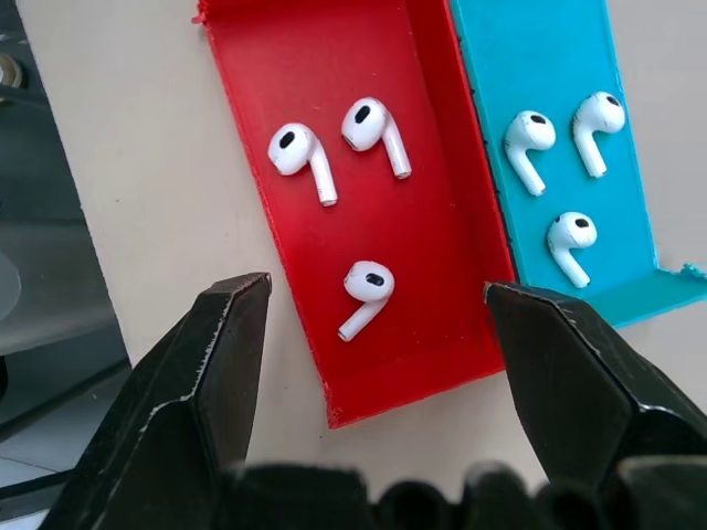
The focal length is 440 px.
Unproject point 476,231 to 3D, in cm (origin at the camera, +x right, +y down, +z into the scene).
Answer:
(4.6, -1.2, 15.5)

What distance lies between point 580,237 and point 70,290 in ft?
1.02

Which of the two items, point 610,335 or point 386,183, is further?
point 386,183

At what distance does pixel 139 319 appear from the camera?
0.16m

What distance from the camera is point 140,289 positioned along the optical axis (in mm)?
160

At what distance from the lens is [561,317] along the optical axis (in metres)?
0.07

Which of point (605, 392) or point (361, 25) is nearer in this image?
point (605, 392)

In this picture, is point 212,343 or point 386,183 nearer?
point 212,343

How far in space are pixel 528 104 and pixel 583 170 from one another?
0.03 metres

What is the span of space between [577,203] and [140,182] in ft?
0.54

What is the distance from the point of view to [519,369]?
0.291 feet

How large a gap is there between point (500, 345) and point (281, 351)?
9.0 cm

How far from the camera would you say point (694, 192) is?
0.18 m

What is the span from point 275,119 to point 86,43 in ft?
0.23

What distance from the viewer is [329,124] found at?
15.7cm

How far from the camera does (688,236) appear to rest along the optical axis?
0.584 feet

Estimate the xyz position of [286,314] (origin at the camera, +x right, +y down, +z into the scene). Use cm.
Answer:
(-2.3, 1.9, 16.5)

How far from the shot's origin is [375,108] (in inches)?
5.73

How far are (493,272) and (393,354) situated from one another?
0.05 metres

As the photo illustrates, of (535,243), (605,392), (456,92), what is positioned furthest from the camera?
(535,243)

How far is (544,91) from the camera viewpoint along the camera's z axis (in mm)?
163

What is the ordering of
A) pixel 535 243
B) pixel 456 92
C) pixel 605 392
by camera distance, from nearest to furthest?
pixel 605 392 < pixel 456 92 < pixel 535 243

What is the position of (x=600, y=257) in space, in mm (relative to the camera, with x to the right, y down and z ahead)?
(100, -3, 171)
